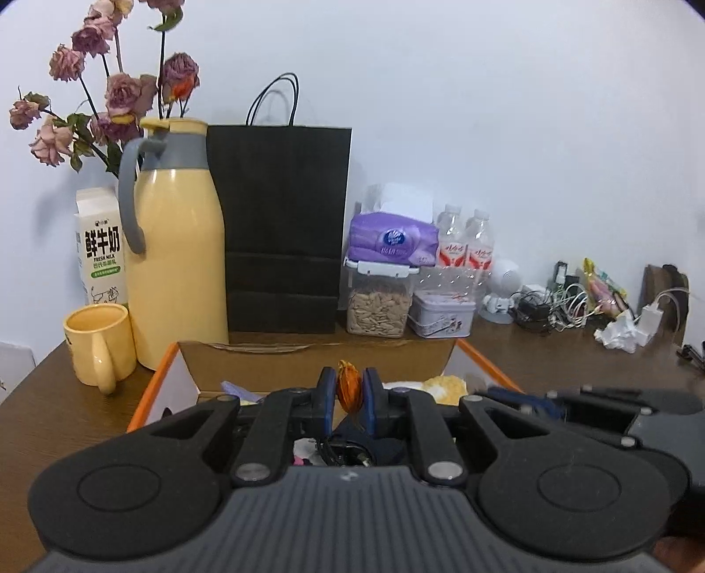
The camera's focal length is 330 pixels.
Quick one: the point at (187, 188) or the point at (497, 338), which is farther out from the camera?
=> The point at (497, 338) is the farther one.
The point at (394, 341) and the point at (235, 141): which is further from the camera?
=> That's the point at (235, 141).
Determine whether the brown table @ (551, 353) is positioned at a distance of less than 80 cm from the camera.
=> yes
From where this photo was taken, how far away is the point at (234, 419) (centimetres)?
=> It's 8.8 cm away.
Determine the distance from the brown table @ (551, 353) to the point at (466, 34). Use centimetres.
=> Estimated: 66.7 cm.
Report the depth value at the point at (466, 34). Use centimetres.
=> It's 50.1 cm away.
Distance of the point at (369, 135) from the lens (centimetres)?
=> 55.5 cm or so.
